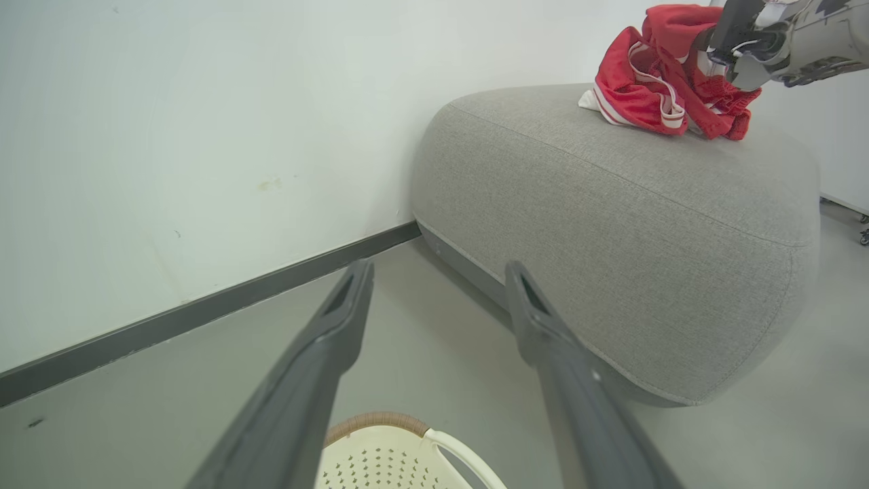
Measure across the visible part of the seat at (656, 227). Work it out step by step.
True span ≈ 51.4 cm
Endpoints: (462, 97), (794, 320)
Apparent span = √((794 - 462)² + (320 - 97)²) = 400 px
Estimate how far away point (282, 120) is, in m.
0.454
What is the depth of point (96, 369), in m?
0.444
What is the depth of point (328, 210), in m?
0.592
